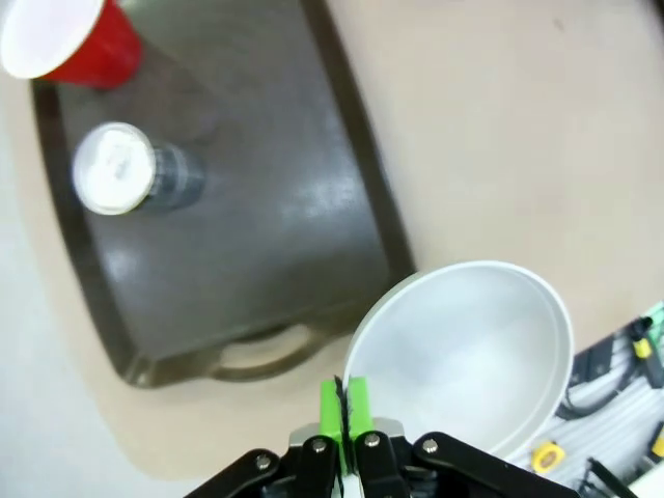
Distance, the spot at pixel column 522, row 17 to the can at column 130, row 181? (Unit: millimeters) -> 414 mm
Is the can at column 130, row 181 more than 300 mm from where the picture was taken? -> No
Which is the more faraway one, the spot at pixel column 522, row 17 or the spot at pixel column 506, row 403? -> The spot at pixel column 522, row 17
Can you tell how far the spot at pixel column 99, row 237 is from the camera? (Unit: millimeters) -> 295 mm
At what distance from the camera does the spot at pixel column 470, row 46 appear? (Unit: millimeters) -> 312 mm
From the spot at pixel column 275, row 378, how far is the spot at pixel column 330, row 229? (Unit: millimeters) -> 146 mm
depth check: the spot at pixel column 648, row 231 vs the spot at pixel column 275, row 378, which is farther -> The spot at pixel column 648, row 231
